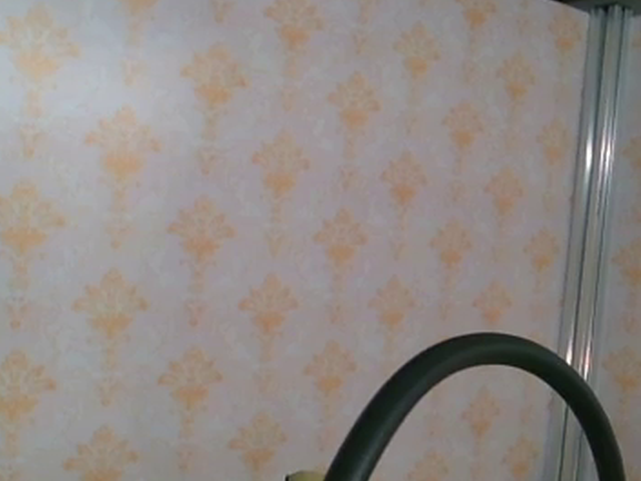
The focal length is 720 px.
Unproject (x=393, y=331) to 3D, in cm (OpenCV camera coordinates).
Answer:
(7.2, 9.0, 71.3)

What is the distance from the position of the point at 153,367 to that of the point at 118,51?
24.9 cm

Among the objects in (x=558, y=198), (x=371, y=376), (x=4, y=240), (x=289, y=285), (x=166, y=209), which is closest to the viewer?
(x=4, y=240)

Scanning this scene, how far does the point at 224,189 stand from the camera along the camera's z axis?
59.5cm

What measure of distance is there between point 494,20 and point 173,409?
507 mm

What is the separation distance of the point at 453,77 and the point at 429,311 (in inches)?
9.40

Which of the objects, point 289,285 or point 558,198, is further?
point 558,198

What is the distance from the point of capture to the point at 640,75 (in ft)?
2.69

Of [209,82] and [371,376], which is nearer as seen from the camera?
[209,82]

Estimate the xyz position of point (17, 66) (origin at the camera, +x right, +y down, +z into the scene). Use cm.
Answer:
(-21.3, -12.3, 49.3)

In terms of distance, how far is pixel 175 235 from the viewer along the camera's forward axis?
1.880ft

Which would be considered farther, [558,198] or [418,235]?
[558,198]

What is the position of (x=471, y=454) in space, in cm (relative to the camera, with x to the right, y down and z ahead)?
(16.6, 23.6, 79.2)

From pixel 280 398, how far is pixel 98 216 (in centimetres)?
23.4

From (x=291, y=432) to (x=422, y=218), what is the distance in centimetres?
24.7

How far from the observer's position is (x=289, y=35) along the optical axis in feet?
2.02

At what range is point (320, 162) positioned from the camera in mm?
648

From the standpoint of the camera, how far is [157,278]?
56.6 centimetres

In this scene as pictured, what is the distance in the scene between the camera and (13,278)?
50.2cm

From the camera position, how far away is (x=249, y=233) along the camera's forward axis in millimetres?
612

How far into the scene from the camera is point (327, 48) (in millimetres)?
641

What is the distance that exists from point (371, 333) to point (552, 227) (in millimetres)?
278

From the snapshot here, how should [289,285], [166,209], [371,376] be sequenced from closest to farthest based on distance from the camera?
[166,209] < [289,285] < [371,376]
